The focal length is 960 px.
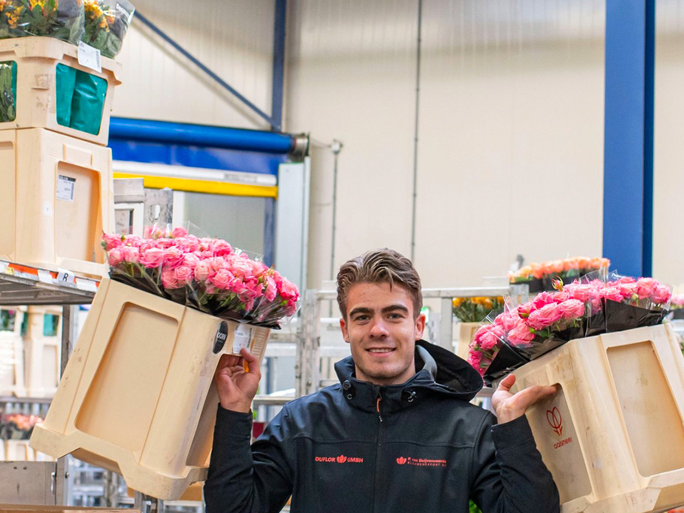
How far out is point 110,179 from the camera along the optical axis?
3.36 metres

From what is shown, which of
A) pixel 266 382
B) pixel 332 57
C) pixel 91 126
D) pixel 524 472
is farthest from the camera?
pixel 332 57

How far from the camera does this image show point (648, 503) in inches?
88.5

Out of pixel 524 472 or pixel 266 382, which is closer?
pixel 524 472

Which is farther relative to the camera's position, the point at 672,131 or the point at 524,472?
the point at 672,131

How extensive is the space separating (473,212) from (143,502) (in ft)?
28.9

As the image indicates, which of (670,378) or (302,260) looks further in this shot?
(302,260)

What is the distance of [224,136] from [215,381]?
945 centimetres

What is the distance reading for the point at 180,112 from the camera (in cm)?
1214

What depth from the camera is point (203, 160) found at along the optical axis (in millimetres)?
11714

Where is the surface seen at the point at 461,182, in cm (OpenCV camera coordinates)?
(143, -88, 1153)

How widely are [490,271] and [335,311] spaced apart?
1.97 meters

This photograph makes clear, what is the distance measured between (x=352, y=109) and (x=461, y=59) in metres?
1.51

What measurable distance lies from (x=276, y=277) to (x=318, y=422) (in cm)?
41

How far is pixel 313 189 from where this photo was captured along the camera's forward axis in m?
12.2

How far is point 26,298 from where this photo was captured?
3.17 meters

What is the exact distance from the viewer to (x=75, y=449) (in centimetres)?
242

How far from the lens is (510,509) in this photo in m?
2.29

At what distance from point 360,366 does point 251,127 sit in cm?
1019

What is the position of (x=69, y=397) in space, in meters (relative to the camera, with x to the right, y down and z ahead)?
(-0.69, 0.36, 2.44)

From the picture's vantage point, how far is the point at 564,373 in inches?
91.1

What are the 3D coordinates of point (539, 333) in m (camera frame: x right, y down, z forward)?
(0.48, 0.19, 2.35)

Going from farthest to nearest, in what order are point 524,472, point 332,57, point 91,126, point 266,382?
point 332,57, point 266,382, point 91,126, point 524,472
